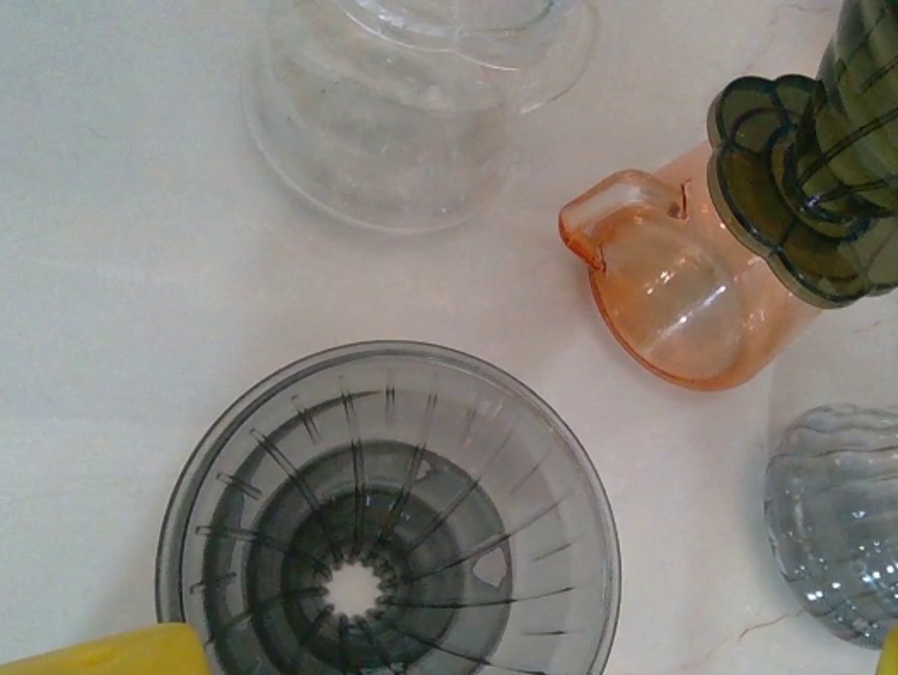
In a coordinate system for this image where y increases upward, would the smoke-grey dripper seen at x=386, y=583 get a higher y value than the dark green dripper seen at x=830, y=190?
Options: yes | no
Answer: no
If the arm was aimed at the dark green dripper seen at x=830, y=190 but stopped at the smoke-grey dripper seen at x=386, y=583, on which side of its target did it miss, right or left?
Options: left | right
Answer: left
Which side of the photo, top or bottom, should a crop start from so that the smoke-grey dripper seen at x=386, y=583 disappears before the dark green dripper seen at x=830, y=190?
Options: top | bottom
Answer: bottom
